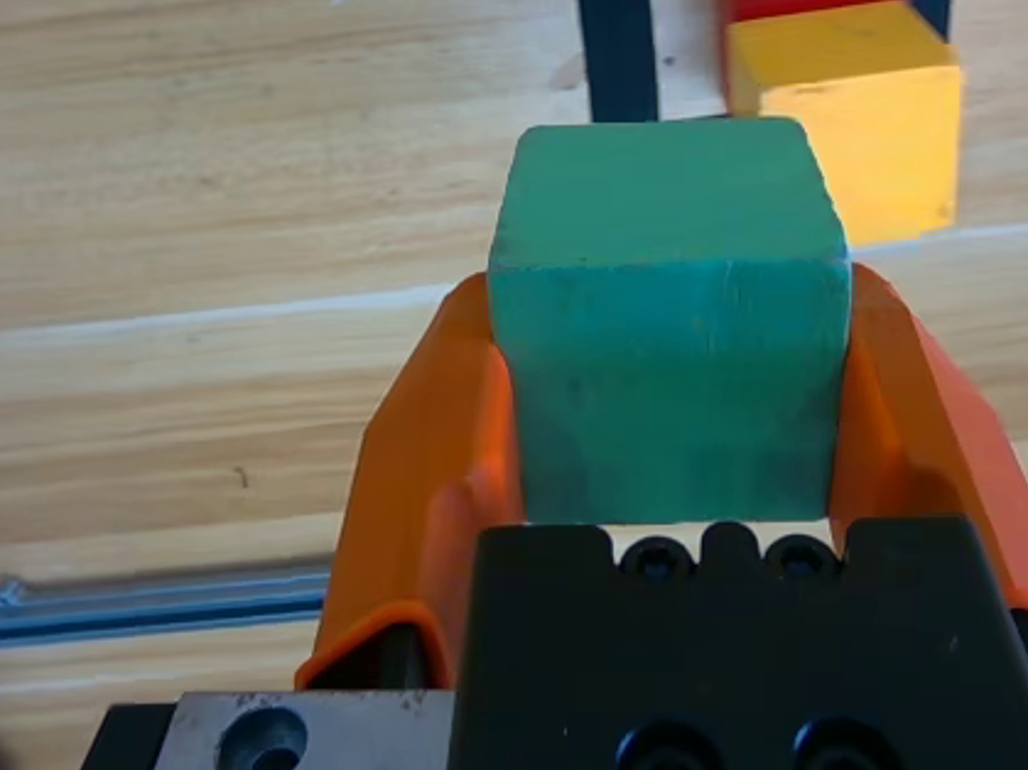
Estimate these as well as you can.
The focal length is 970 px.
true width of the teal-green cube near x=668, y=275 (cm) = 4.1
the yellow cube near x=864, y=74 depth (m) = 0.189
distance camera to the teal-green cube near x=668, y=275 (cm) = 11.1
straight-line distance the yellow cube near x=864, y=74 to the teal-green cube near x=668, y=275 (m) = 0.097
